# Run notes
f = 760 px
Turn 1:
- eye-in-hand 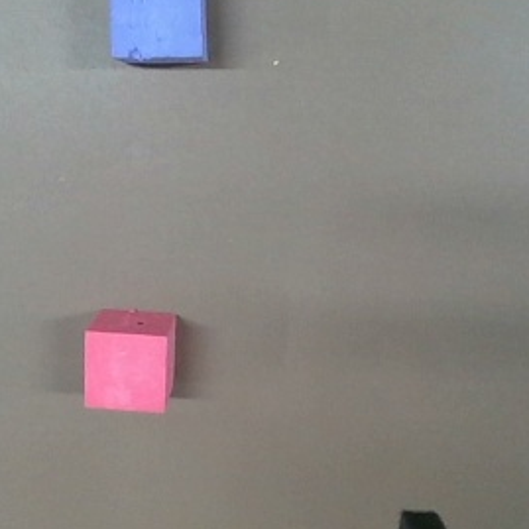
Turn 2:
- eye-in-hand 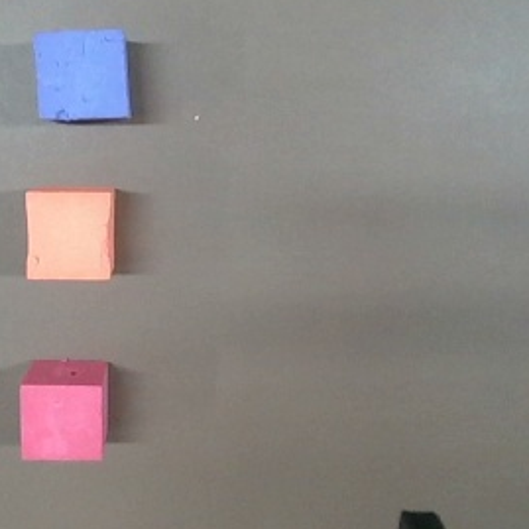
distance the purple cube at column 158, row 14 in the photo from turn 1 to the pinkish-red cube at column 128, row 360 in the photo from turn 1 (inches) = 9
